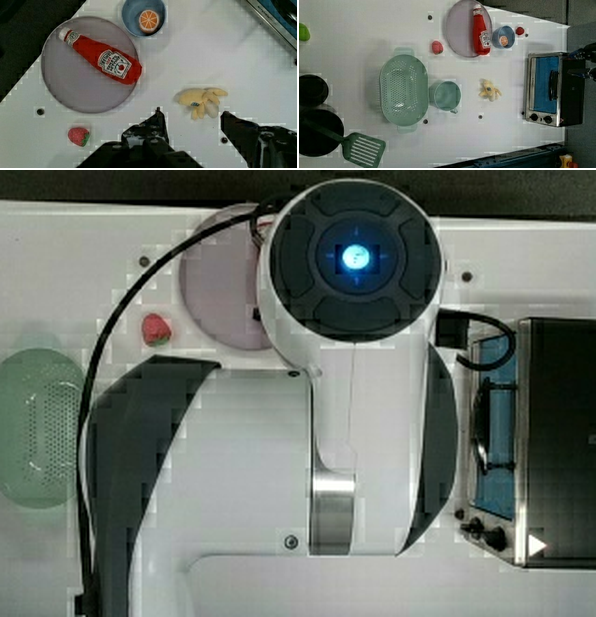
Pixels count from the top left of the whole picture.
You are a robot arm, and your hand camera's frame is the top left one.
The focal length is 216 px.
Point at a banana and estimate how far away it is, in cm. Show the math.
Pixel: (201, 101)
Opposite edges: (180, 103), (219, 103)
Size in pixels = 219 - 180 = 39 px
Actual size ~ 10.2 cm
Depth = focal length * actual size / size in pixels = 216 * 10.2 / 39 = 56.5 cm
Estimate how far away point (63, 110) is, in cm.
58.1
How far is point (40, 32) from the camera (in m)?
1.30
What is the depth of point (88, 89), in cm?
58.5
